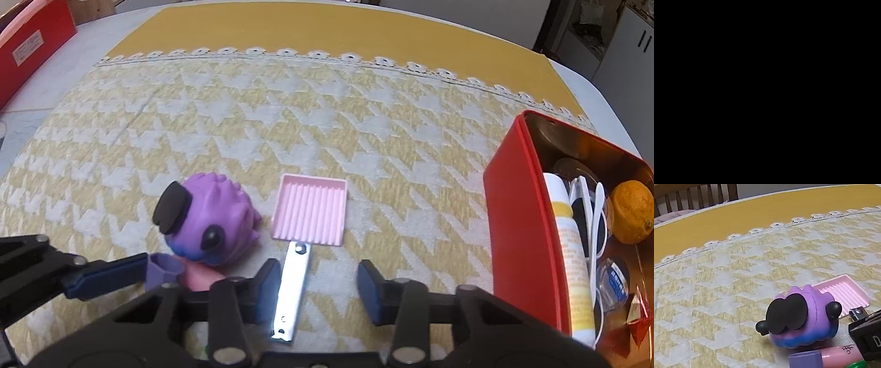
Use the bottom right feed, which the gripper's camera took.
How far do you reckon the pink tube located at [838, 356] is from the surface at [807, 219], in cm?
Around 27.7 cm, point to point.
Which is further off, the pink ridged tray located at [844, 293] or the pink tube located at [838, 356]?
The pink ridged tray is further.
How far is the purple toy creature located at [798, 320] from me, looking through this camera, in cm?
I'd say 15.0 cm.
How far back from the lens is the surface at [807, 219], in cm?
It's 38.7 cm away.
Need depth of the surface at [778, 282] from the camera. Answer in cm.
The depth is 25.8 cm.
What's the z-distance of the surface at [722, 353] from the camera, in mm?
It's 190 mm away.
